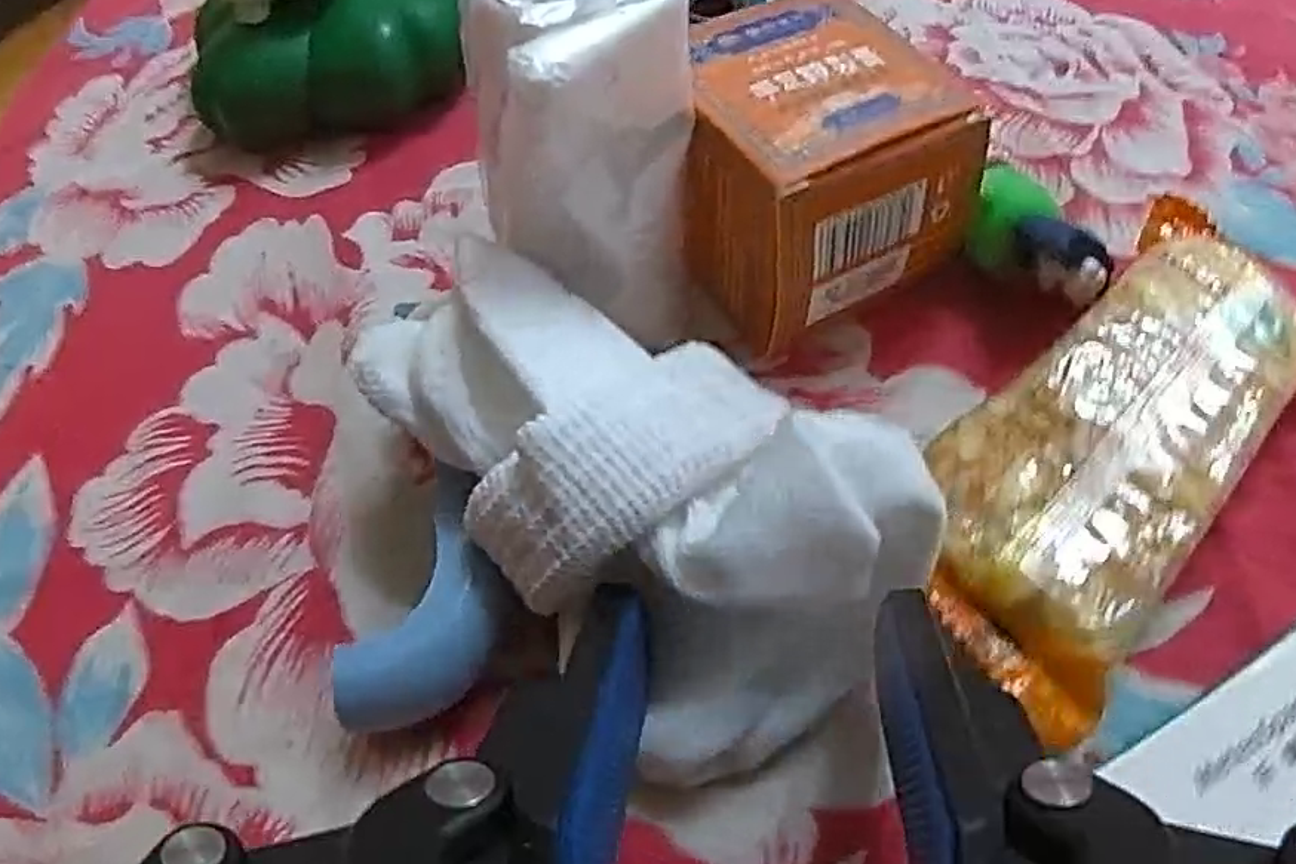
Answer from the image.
Tap the snack wrapper located at [1101, 466] on its right side, camera view. Does the snack wrapper located at [1101, 466] end up closer or farther, relative to the green toy located at [352, 52]?
Answer:
closer
From the camera's view, which of the two is not the leftmost: the snack wrapper located at [1101, 466] or the green toy located at [352, 52]?
Answer:
the snack wrapper
